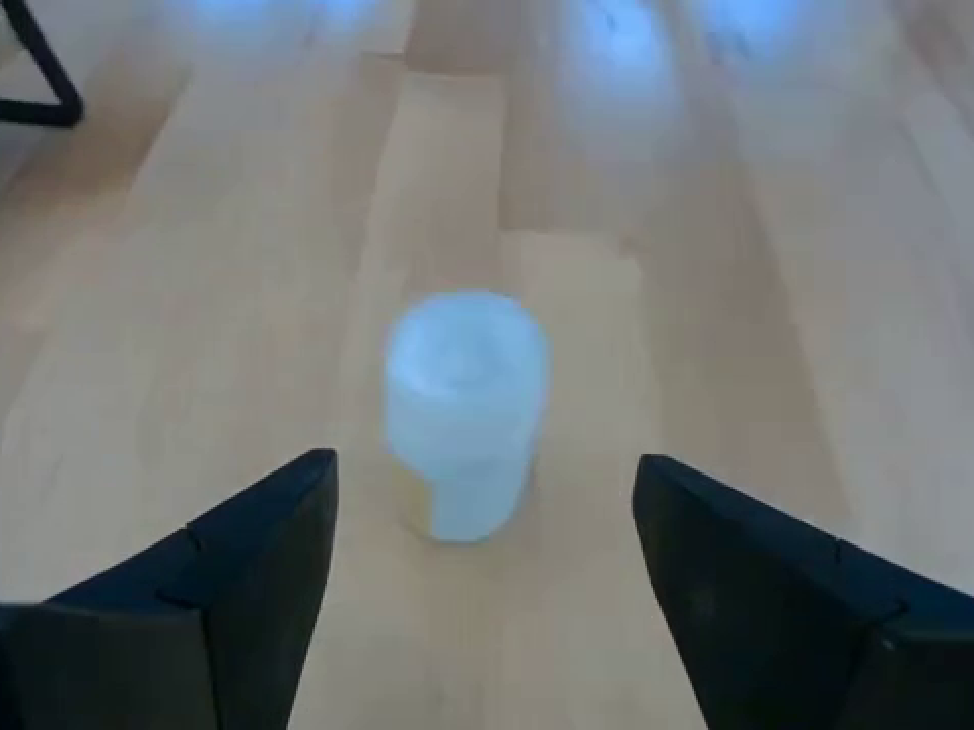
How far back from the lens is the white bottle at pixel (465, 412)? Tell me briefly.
In camera coordinates, the white bottle at pixel (465, 412) has a depth of 12.2 centimetres.
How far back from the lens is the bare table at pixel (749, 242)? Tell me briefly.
In camera coordinates, the bare table at pixel (749, 242) has a depth of 22.9 centimetres.
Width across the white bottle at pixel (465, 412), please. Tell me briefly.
For the white bottle at pixel (465, 412), the width is 3.1 centimetres.
